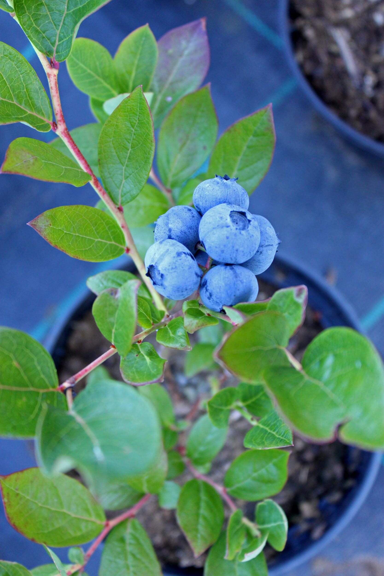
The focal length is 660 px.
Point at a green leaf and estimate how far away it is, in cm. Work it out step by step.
Location: (99, 435)
Edge pixels: (37, 445), (159, 424)
Span in the image = √((159 - 37)² + (445 - 424)²) = 124 px
Physical span ≈ 2.9 cm
Depth = focal length × physical span / span in the image = 660 × 2.9 / 124 = 15.4 cm
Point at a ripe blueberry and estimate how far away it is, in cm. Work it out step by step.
Location: (229, 234)
Edge pixels: (204, 214), (254, 253)
Span in the image = √((254 - 204)² + (253 - 214)²) = 63 px
Physical span ≈ 1.8 cm
Depth = focal length × physical span / span in the image = 660 × 1.8 / 63 = 18.9 cm
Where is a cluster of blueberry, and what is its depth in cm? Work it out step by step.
Location: (218, 242)
Edge pixels: (159, 293), (249, 212)
Span in the image = √((249 - 159)² + (293 - 212)²) = 121 px
Physical span ≈ 3.5 cm
Depth = focal length × physical span / span in the image = 660 × 3.5 / 121 = 19.1 cm
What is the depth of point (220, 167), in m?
0.250
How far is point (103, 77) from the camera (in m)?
0.247
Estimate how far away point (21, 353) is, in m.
0.186
